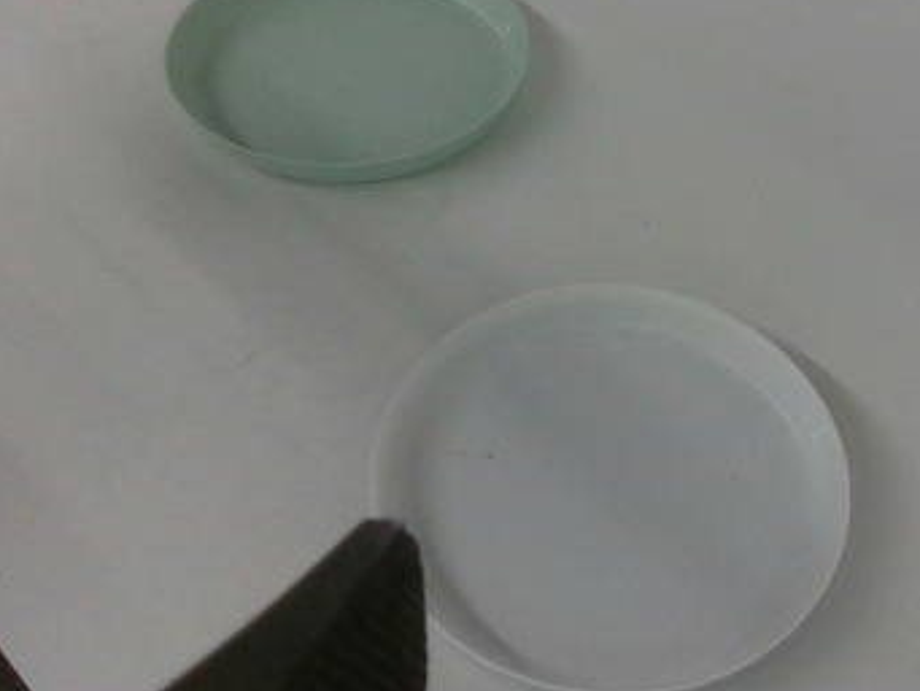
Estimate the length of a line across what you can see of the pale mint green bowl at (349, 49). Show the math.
Real size ≈ 18.4 cm
Edges: (165, 62), (527, 62)
Apparent size = 527 - 165 = 362 px
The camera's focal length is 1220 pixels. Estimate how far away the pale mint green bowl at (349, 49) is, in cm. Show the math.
Depth = focal length · real size / apparent size = 1220 · 18.4 / 362 = 62.0 cm
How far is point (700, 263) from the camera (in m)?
0.570
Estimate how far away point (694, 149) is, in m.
0.622
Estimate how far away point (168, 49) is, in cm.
62.7
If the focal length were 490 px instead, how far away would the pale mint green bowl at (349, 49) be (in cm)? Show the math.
Depth = focal length · real size / apparent size = 490 · 18.4 / 362 = 24.9 cm
